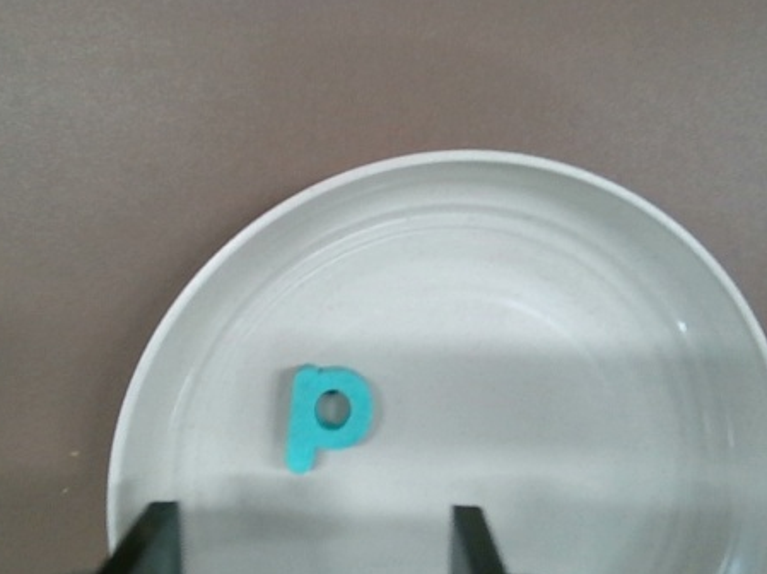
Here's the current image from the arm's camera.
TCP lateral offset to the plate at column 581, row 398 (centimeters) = 8.0 right
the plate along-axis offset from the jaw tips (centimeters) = 4.5
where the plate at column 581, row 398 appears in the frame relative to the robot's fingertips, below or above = above
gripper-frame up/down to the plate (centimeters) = 2.3 up
